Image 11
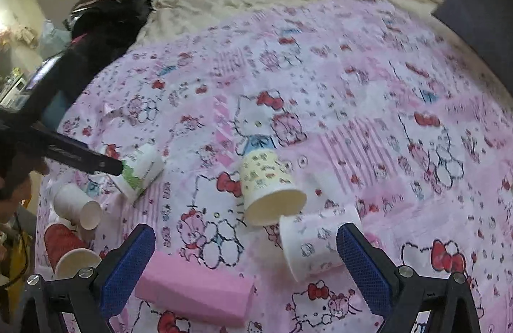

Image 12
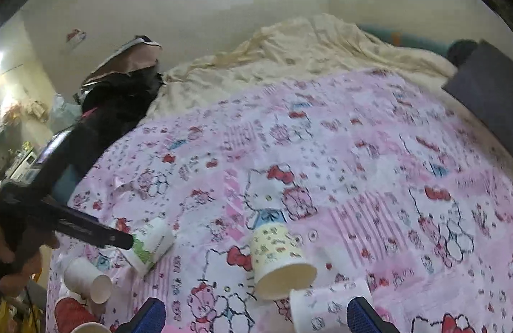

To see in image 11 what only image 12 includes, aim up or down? Up.
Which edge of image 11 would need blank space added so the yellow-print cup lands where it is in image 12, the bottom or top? Top.
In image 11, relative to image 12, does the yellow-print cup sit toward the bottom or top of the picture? Top.
